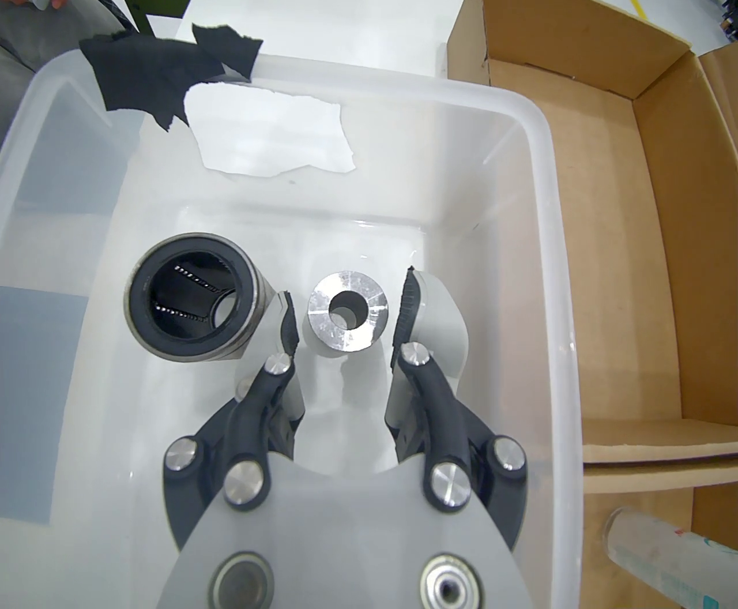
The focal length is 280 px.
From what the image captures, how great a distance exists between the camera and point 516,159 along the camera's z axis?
0.11 meters

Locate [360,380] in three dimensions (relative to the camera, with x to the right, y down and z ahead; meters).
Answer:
(-0.001, 0.056, 0.177)

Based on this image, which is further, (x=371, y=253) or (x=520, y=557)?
(x=371, y=253)

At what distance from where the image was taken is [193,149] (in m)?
0.14

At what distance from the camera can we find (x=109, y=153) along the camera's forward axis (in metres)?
0.13

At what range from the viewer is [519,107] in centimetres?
10.7

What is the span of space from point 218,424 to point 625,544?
0.844ft

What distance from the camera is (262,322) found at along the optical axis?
107mm

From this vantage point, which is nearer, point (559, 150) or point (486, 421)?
point (486, 421)

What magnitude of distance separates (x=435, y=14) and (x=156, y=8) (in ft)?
1.68

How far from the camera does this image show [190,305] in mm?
140

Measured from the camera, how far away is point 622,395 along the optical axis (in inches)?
7.47

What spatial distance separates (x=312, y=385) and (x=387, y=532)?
0.13 meters

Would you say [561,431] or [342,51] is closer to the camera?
[561,431]

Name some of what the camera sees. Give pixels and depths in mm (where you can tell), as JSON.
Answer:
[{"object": "torn white label", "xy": [270, 135], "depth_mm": 128}, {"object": "short silver metal bushing", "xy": [346, 315]}, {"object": "larger black-and-steel linear bearing", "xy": [193, 296], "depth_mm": 140}, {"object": "clear plastic bin", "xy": [541, 190]}]

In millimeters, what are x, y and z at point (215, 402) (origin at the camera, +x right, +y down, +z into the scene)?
(-88, 65, 164)

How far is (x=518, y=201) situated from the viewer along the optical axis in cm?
11.2

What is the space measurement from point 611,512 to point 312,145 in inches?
12.04
